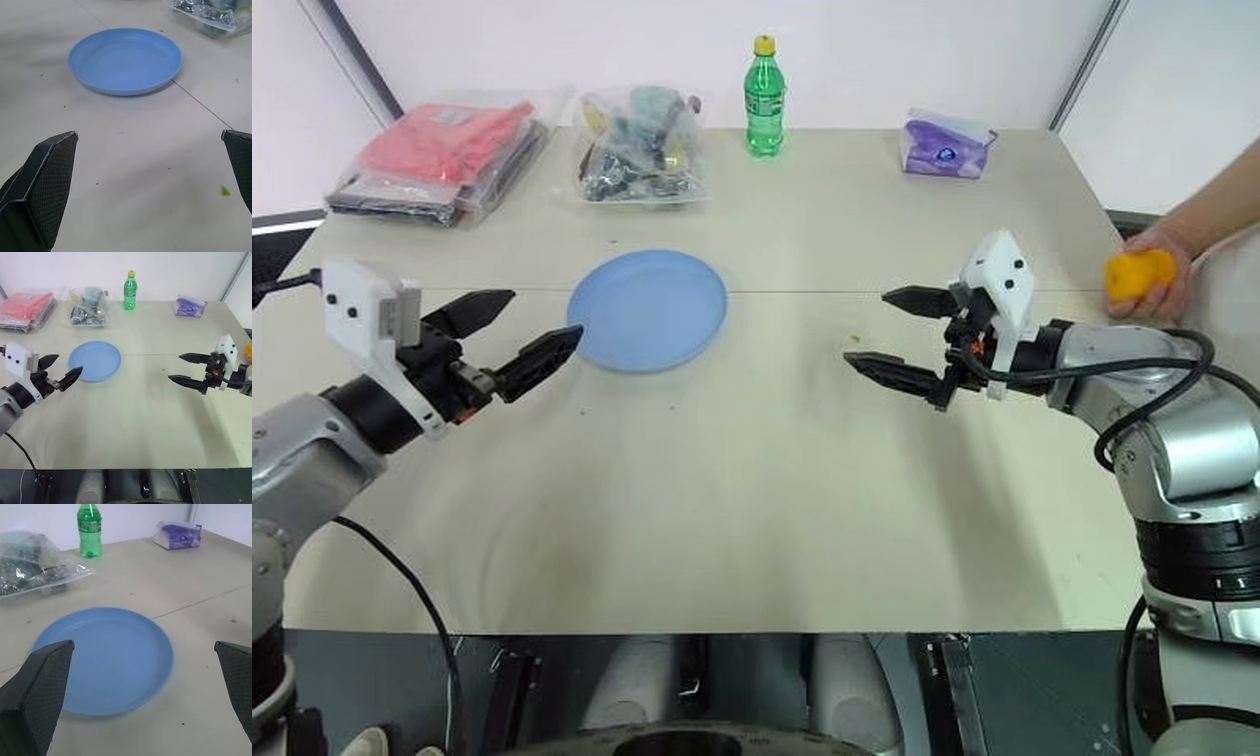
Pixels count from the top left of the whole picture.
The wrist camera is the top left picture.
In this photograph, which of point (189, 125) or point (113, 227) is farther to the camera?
point (189, 125)

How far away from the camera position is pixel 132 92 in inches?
12.08

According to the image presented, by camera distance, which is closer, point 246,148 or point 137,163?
point 246,148

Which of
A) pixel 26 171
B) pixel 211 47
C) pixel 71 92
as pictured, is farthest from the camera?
pixel 211 47

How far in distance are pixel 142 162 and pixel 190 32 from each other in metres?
0.362

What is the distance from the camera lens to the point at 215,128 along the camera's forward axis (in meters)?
0.284

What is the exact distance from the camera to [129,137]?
0.875 feet

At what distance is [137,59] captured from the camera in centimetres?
39.1

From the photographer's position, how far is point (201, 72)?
1.220 ft

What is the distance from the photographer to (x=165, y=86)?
0.343 meters

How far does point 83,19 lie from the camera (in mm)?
507

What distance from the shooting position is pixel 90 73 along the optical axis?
357mm

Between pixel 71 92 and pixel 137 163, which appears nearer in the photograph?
pixel 137 163

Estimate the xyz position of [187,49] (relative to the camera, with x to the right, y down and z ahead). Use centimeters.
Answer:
(12.5, -15.6, 42.5)

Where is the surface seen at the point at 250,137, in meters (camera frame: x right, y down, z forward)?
(0.050, 0.005, 0.085)

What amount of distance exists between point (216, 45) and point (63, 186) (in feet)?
1.474

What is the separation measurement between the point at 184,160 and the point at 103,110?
130mm

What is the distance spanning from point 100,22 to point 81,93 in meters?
0.273

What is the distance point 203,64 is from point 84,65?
0.724ft

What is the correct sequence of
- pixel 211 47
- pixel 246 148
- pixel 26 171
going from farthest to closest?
pixel 211 47 > pixel 246 148 > pixel 26 171

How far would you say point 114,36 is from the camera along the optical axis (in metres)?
0.419

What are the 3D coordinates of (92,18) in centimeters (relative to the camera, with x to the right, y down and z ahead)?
(-8.5, -27.2, 51.7)

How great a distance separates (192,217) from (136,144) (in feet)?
0.337
